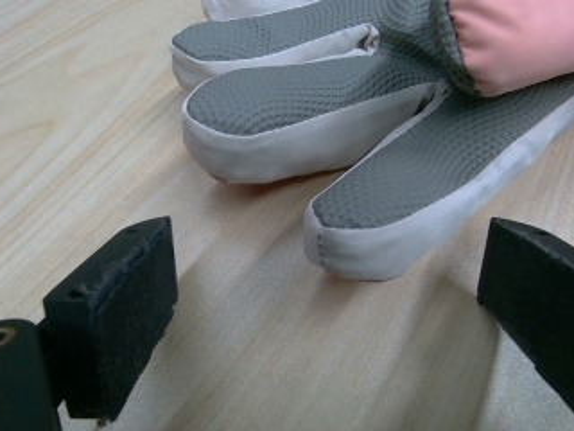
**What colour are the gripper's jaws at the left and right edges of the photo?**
The gripper's jaws are black.

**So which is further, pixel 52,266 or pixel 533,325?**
Pixel 52,266

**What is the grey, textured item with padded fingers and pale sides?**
A glove.

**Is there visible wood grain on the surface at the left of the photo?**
Yes, there is.

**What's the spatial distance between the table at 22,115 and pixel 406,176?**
12.9 centimeters

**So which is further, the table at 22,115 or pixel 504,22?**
The table at 22,115

